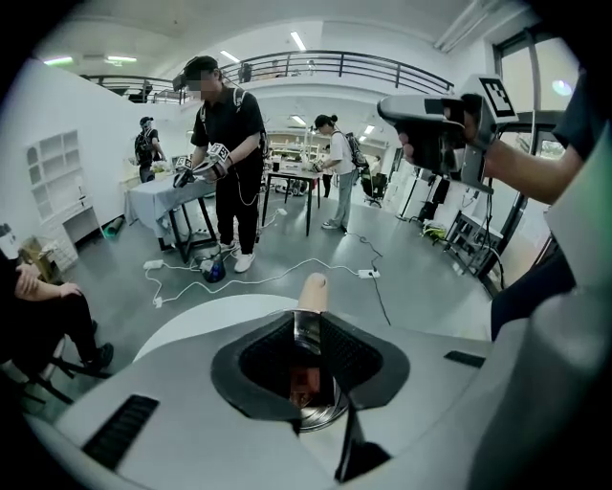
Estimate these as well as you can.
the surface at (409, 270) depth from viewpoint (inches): 64
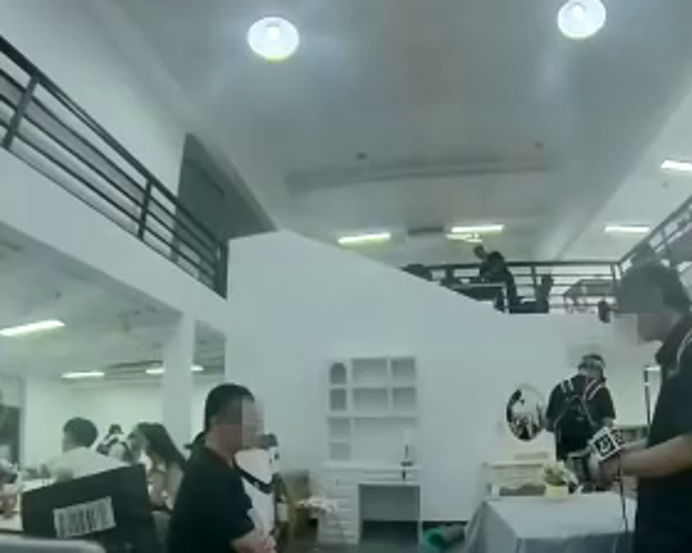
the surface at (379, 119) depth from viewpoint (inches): 245
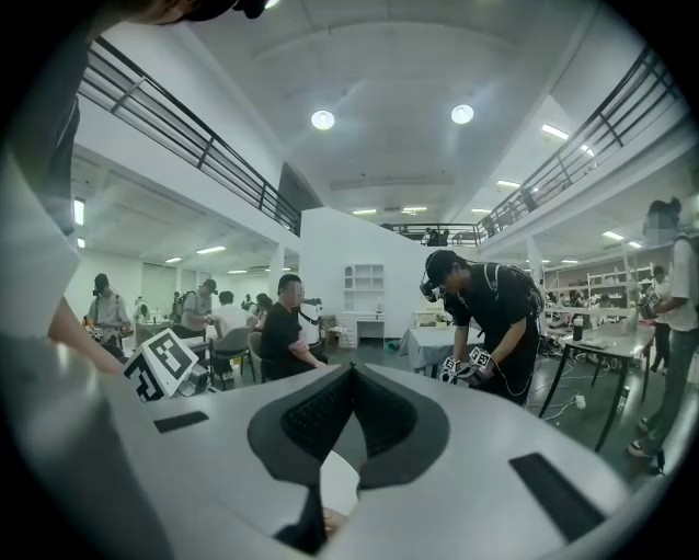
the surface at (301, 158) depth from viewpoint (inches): 184
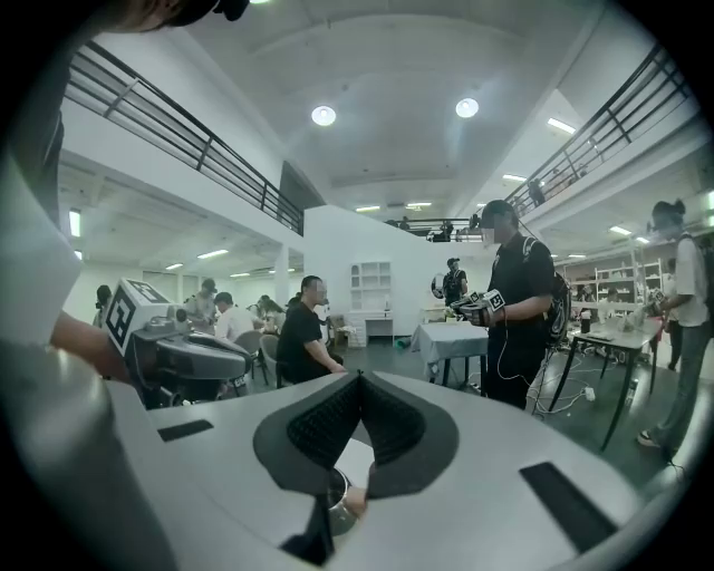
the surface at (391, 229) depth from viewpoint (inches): 170
